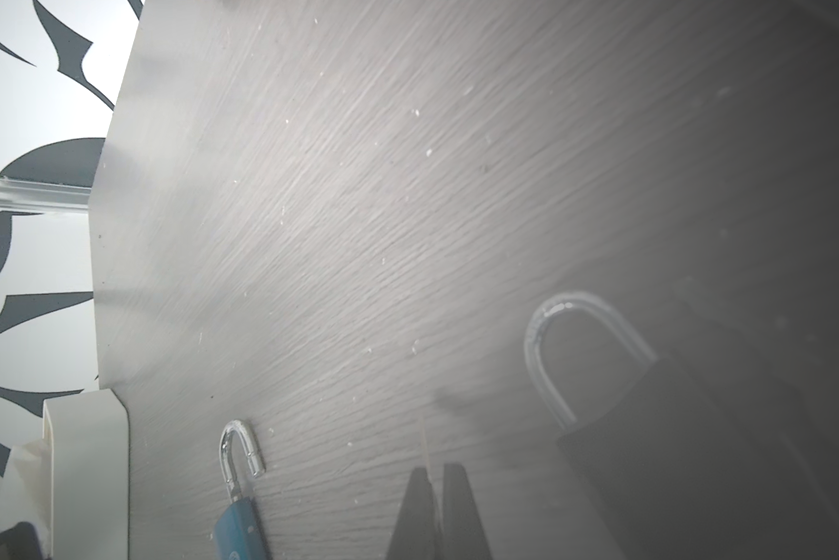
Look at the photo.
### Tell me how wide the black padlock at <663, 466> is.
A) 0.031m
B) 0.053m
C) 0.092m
A)

